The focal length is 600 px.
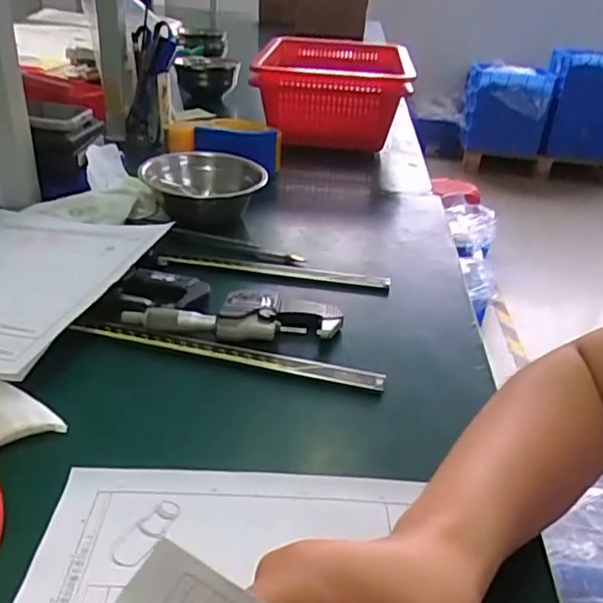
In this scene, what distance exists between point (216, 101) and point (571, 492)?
38.51 inches

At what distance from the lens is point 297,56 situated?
3.195ft

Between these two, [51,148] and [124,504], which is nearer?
[124,504]

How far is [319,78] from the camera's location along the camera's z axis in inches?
30.74

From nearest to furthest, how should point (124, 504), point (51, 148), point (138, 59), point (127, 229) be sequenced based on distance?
point (124, 504) → point (127, 229) → point (51, 148) → point (138, 59)

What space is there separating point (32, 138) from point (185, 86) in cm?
50.3

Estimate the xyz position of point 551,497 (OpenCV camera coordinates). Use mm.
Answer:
(124, 97, 299)

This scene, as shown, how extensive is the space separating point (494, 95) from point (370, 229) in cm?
206.6

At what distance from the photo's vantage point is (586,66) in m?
2.419

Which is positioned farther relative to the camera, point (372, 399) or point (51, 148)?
point (51, 148)

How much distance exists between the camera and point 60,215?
22.52 inches

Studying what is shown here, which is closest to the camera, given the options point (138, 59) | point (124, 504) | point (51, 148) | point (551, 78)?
point (124, 504)

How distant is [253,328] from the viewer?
0.438 metres

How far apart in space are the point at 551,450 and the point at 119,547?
0.220 metres

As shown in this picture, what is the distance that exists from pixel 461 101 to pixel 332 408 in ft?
8.422

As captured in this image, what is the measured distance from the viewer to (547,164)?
2.621 m

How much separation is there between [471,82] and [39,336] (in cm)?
249.0

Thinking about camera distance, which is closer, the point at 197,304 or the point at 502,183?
the point at 197,304

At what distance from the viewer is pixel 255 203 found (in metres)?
0.681

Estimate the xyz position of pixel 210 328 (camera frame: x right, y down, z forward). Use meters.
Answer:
(-0.067, 0.020, 0.443)

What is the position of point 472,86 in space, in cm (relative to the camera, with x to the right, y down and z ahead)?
(72.1, -90.6, 254.5)

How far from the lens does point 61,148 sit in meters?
0.598

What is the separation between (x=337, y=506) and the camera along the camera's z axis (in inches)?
12.76
